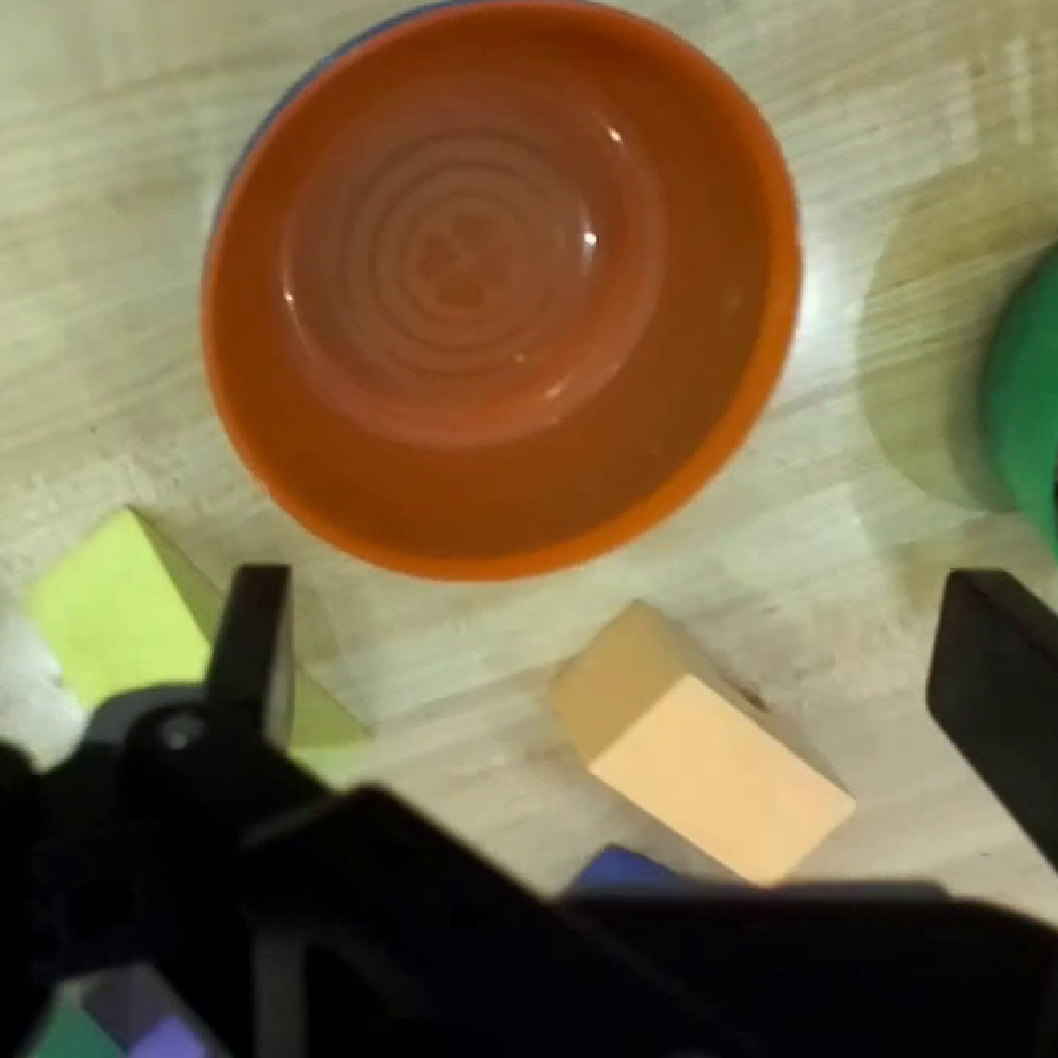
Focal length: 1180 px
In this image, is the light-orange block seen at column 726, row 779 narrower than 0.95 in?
No.
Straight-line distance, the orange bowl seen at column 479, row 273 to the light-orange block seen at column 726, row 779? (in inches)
About 5.8 in.
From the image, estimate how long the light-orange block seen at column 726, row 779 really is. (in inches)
About 3.3 in.
